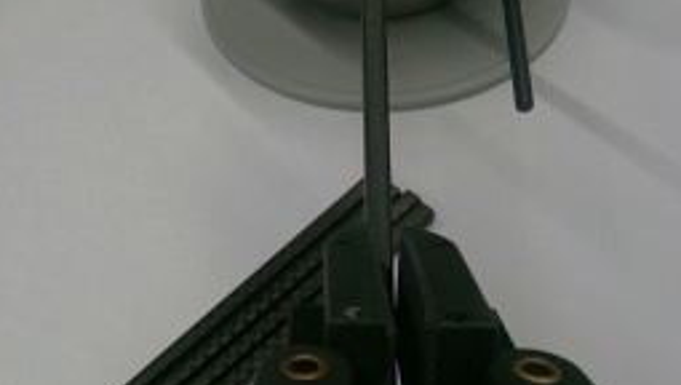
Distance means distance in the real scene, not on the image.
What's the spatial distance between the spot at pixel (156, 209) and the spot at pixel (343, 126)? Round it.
I'd say 7 cm.
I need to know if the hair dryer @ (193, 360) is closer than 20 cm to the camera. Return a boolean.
I don't see the hair dryer anywhere in the frame.
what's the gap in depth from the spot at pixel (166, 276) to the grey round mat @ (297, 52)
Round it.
Something like 5 cm.
